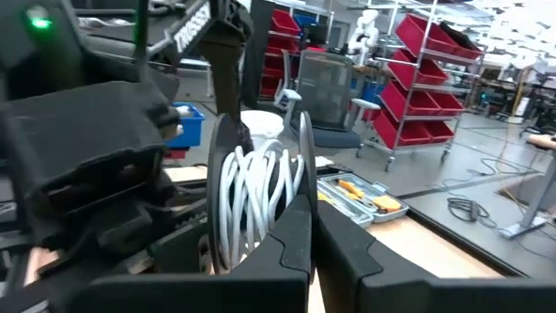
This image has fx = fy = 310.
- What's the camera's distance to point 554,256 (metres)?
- 2.144 m.
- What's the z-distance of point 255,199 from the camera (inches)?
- 4.5 in.
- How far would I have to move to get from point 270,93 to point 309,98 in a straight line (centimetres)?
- 234.4 cm.
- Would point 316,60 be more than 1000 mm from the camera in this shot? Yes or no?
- Yes.
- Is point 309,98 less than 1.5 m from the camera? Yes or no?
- No.
